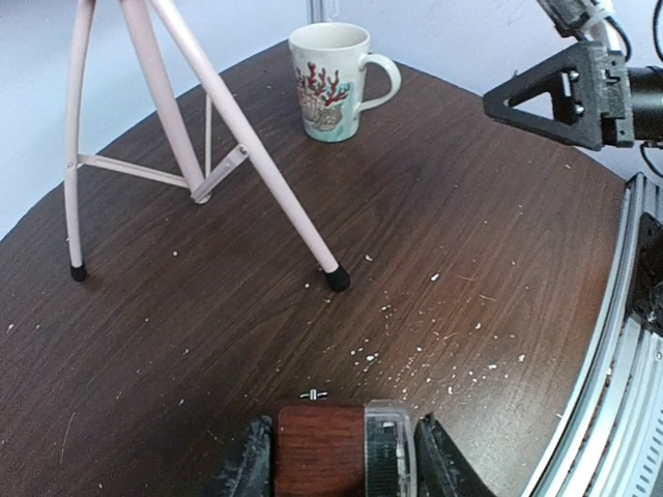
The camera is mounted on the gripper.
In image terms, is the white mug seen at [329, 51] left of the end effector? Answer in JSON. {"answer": true}
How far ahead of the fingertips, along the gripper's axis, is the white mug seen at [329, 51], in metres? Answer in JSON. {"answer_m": 0.320}
